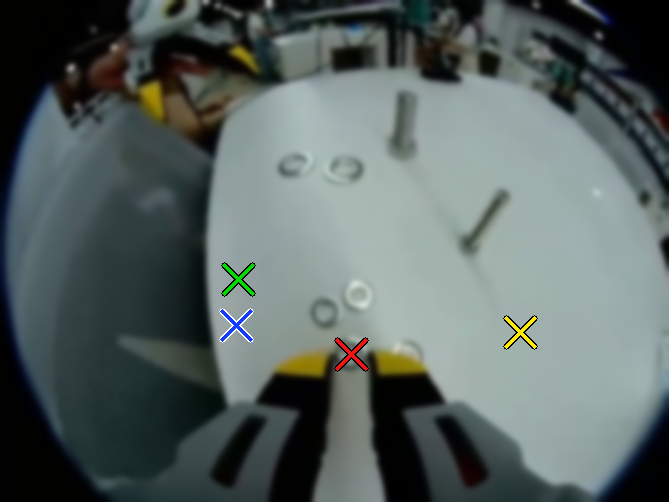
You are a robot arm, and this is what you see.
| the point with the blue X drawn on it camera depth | 5.4 inches. |
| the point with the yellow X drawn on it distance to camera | 4.5 inches. |
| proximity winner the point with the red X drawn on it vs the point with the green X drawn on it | The point with the red X drawn on it. |
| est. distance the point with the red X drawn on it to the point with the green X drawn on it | 3.9 inches. |
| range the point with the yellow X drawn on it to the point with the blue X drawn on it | 8.0 inches. |
